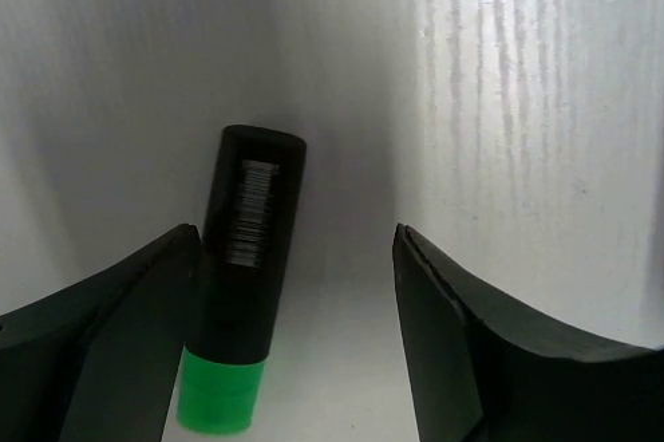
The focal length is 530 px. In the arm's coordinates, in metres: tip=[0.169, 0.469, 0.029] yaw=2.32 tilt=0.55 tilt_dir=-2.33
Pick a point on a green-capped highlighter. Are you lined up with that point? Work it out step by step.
Green-capped highlighter: at (259, 162)
Where the gripper would land: (296, 231)
Offset right in the image ≈ -0.010 m
Offset up in the image ≈ 0.022 m
Image right, in the arm's axes = (cos(yaw), sin(yaw)) = (cos(2.32), sin(2.32)) = (-0.681, 0.732)
Image up, in the arm's axes = (-sin(yaw), cos(yaw)) = (-0.732, -0.681)
Move = offset right · image right + offset up · image up = -0.010 · (-0.681, 0.732) + 0.022 · (-0.732, -0.681) = (-0.009, -0.022) m
New position = tip + move = (0.169, 0.469) + (-0.009, -0.022) = (0.160, 0.447) m
Distance to move = √((-0.009)² + (-0.022)²) = 0.024 m
Lined up (within 0.02 m)? 0.024 ≥ 0.02, so no
